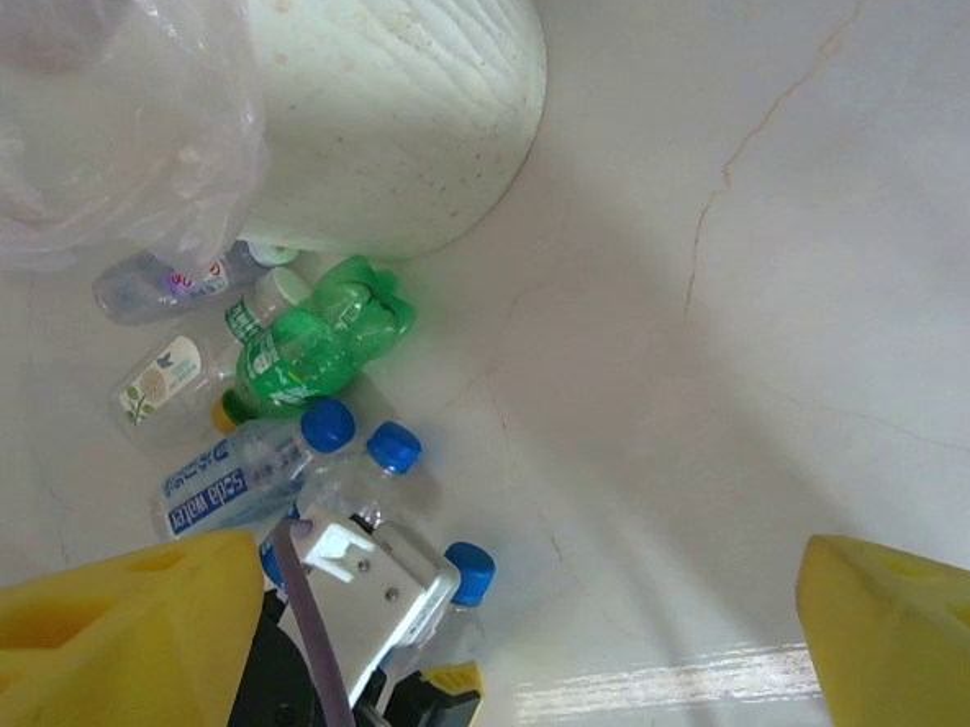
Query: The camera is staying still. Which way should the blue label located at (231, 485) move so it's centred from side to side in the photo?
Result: Right.
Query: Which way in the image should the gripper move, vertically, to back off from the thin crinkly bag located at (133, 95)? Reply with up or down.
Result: Down.
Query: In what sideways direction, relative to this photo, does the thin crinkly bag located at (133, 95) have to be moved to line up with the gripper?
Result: Right.
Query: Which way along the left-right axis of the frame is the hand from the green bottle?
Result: Right.
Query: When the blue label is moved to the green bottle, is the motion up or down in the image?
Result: Up.
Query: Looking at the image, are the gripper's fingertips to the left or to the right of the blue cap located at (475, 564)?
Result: Right.
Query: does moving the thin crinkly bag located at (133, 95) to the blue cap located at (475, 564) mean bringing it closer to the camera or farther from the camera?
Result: Farther.
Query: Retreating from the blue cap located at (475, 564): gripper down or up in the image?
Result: Up.
